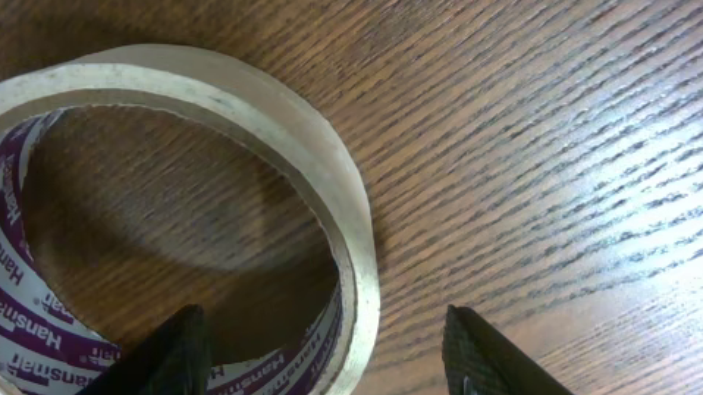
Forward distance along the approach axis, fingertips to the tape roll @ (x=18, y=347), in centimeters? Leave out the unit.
0.5
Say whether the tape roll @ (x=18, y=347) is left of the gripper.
yes
